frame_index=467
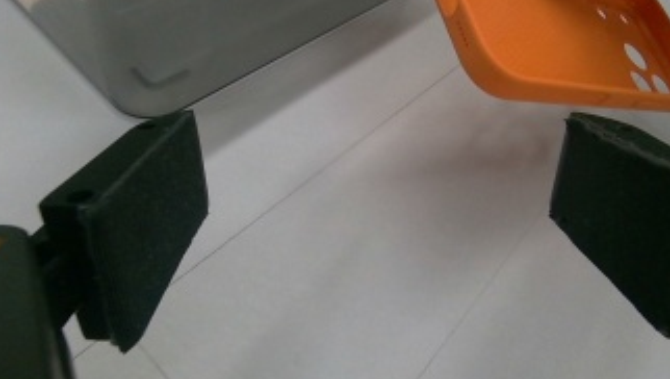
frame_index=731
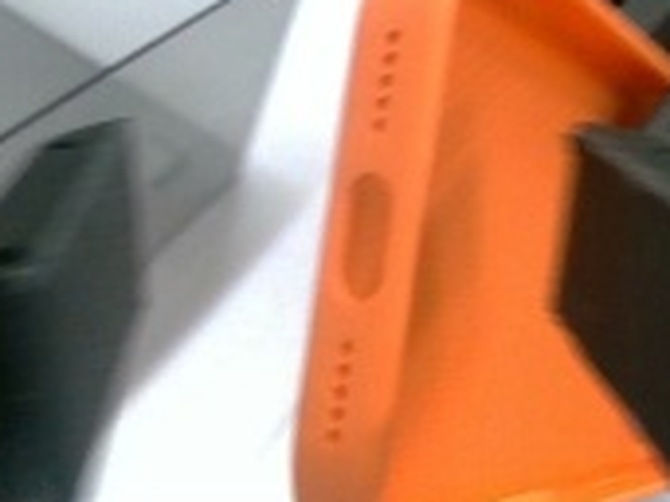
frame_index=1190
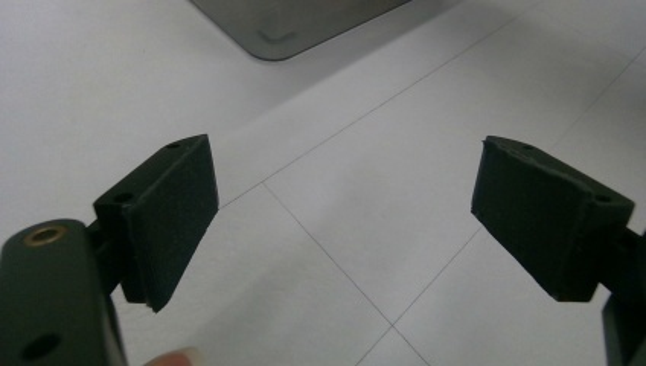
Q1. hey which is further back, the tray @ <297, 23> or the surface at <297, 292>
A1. The tray @ <297, 23>

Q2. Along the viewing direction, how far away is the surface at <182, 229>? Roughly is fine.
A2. 85 millimeters

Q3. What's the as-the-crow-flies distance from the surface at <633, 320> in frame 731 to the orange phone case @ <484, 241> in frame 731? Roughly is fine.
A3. 50 millimeters

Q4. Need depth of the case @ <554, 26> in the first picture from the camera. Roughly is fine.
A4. 187 millimeters

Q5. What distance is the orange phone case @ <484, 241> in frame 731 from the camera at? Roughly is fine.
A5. 141 millimeters

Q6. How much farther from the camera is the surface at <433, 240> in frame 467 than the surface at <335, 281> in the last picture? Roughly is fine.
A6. 61 millimeters

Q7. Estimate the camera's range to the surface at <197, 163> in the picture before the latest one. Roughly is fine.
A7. 266 millimeters

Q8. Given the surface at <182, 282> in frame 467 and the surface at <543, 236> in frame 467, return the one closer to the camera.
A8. The surface at <182, 282> in frame 467

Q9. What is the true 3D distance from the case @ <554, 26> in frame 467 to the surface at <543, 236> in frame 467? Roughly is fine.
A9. 102 millimeters

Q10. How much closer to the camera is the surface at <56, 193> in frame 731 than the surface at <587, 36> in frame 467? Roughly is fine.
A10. 105 millimeters

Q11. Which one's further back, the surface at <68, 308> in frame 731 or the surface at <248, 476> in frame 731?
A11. The surface at <248, 476> in frame 731

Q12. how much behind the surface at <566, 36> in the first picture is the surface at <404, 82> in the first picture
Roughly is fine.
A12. 76 millimeters

